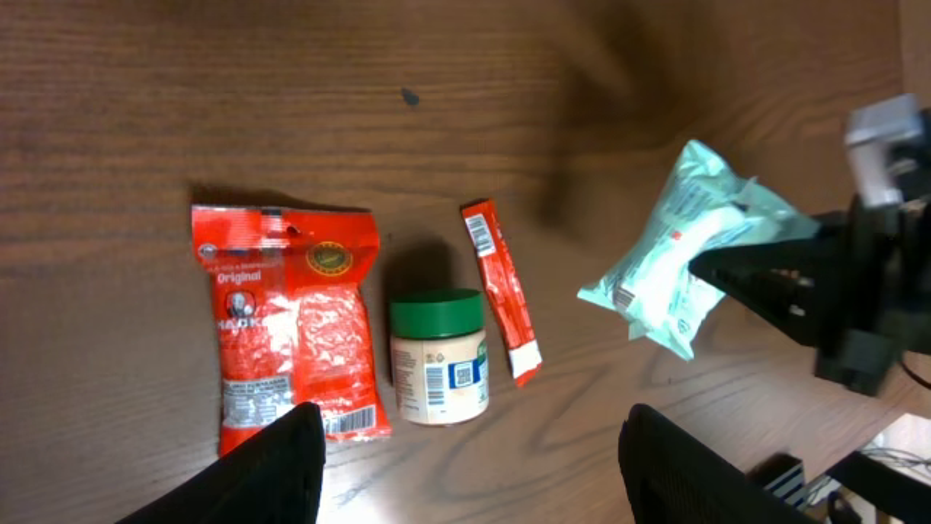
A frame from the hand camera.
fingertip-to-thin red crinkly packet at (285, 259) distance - 9 inches
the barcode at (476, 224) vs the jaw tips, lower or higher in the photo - higher
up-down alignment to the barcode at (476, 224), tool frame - 3 inches down
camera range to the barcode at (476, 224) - 15 inches
